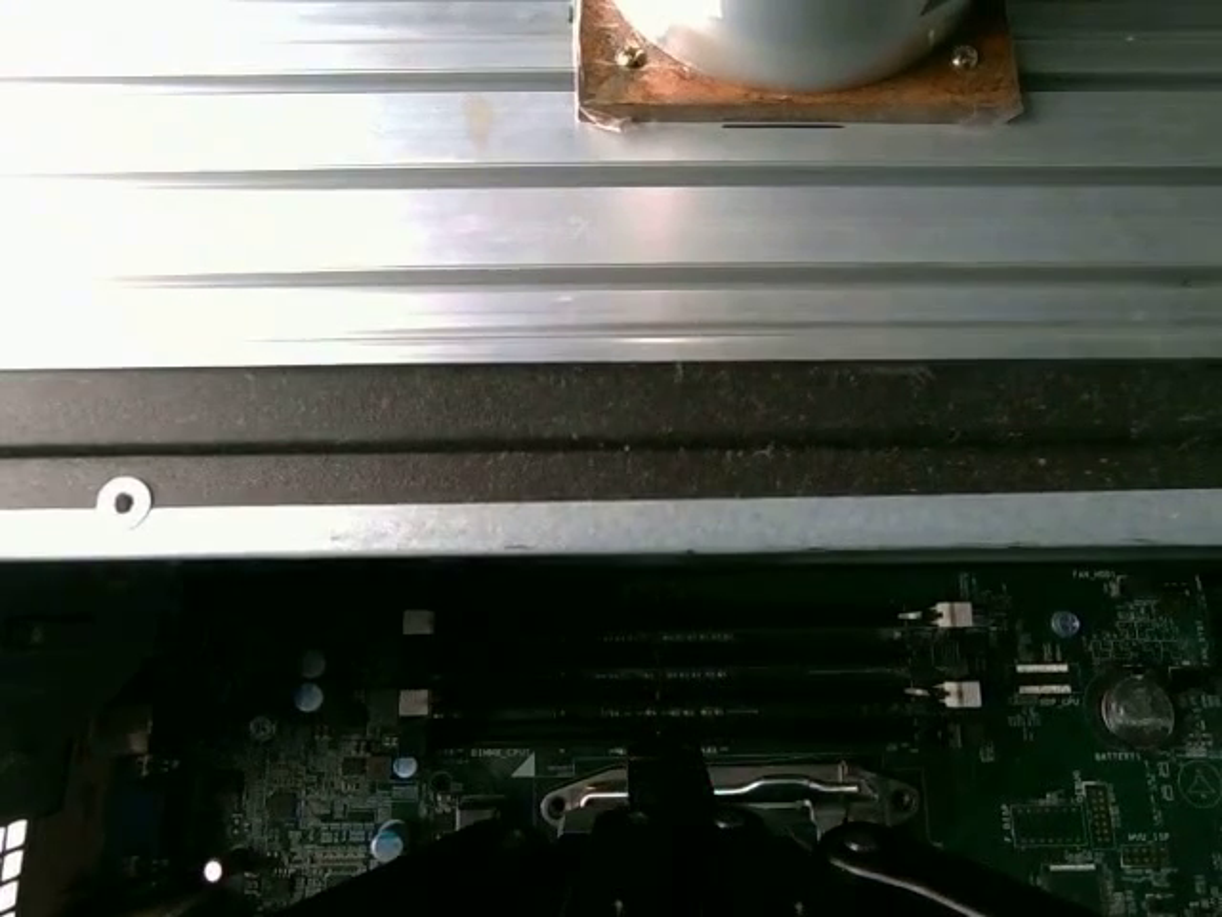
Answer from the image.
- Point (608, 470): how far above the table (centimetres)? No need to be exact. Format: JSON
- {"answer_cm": 17}
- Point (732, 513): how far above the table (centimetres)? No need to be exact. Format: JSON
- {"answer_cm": 17}
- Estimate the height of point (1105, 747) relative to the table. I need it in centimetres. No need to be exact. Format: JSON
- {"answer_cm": 2}
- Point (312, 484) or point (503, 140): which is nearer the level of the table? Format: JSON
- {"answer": "point (503, 140)"}
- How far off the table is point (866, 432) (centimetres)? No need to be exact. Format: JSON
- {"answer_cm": 17}
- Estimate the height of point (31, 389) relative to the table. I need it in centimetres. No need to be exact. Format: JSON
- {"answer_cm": 17}
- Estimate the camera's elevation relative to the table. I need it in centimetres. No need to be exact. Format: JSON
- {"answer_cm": 24}
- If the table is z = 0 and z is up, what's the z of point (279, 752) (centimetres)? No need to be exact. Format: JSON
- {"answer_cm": 2}
